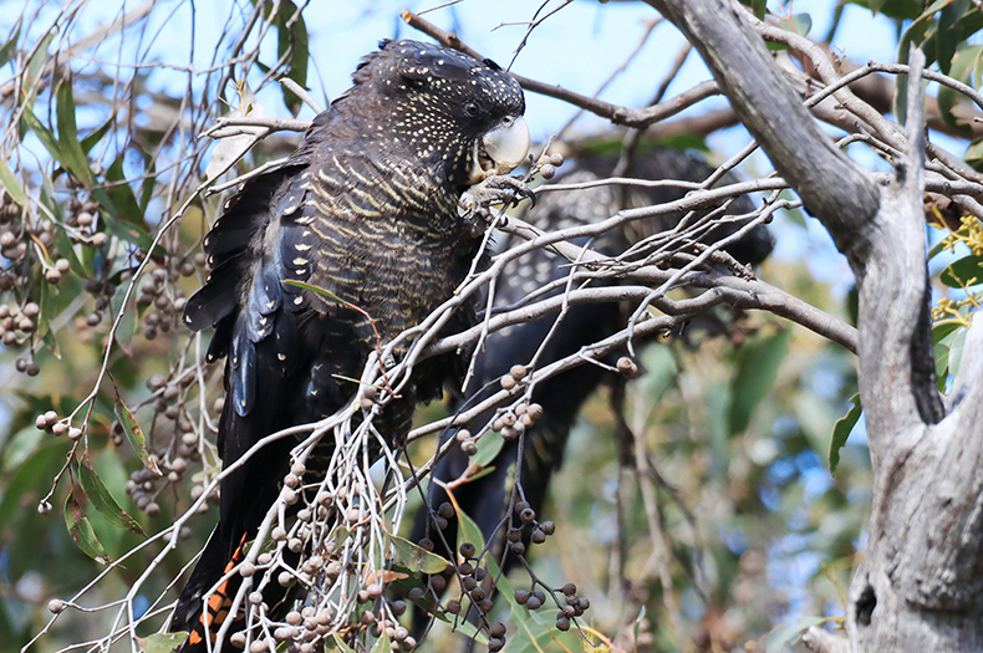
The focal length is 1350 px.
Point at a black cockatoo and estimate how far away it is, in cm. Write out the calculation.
Pixel: (350, 254)
Endpoints: (171, 627), (454, 55)
Apparent span = √((454 − 171)² + (627 − 55)²) = 638 px
Real span ≈ 48.3 cm
Depth = focal length × real span / apparent span = 1350 × 48.3 / 638 = 102.2 cm
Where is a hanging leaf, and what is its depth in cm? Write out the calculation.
Pixel: (71, 134)
Endpoints: (61, 80), (82, 184)
Apparent span = √((82 − 61)² + (184 − 80)²) = 106 px
Real span ≈ 8.4 cm
Depth = focal length × real span / apparent span = 1350 × 8.4 / 106 = 107.0 cm
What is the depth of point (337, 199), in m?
0.991
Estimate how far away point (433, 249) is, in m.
1.005
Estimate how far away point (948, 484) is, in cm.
65.5
